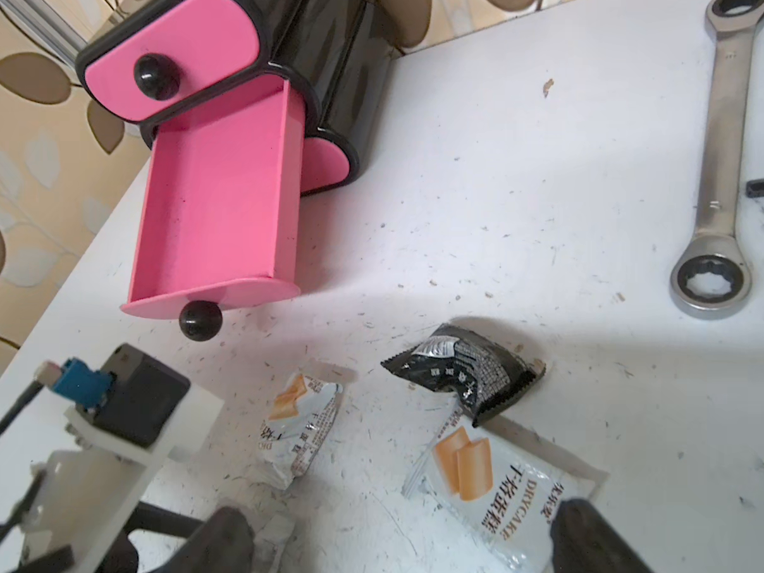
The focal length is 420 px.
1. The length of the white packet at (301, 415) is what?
7.2 cm
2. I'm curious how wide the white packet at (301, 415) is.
4.0 cm
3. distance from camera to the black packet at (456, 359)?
22.9 cm
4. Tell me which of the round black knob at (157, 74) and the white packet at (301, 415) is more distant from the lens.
the round black knob
